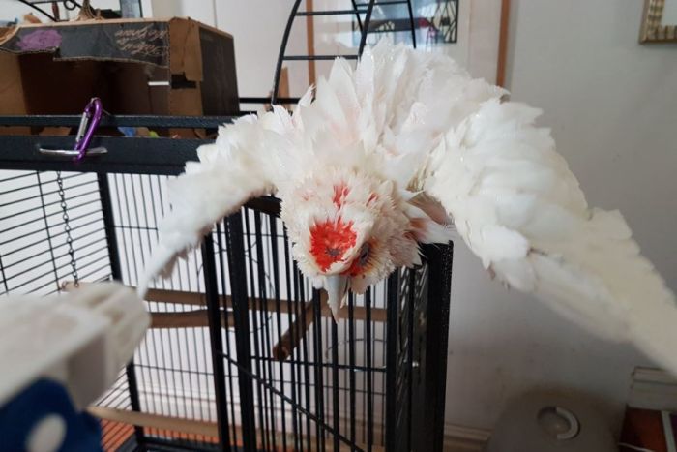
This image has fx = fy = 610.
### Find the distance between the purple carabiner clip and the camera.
59.9 centimeters

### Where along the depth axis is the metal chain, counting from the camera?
93.0 centimeters

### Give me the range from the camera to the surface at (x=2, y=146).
63.7 centimeters

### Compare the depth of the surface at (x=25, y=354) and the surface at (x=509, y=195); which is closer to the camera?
The surface at (x=25, y=354)

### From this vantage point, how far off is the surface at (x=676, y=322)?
37.3 centimeters

